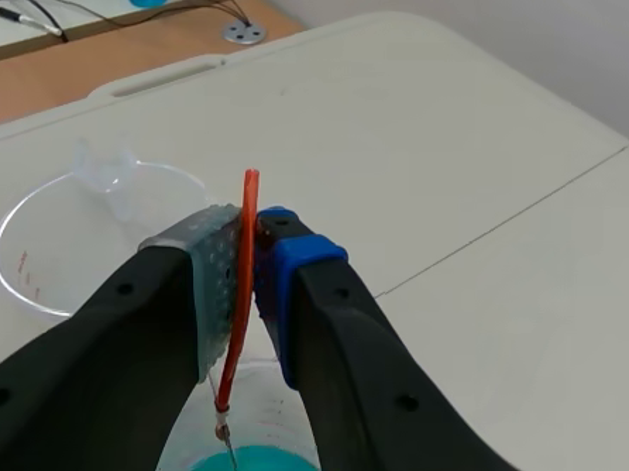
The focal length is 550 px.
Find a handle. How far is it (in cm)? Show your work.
Location: (148, 79)
Edge pixels: (94, 96), (225, 57)
Apparent size = sqrt((225 - 94)**2 + (96 - 57)**2) = 137 px
True size ~ 12.1 cm
Depth = focal length * true size / apparent size = 550 * 12.1 / 137 = 48.6 cm
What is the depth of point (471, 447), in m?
0.060
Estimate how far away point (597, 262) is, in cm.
35.3
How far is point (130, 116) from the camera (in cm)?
42.6
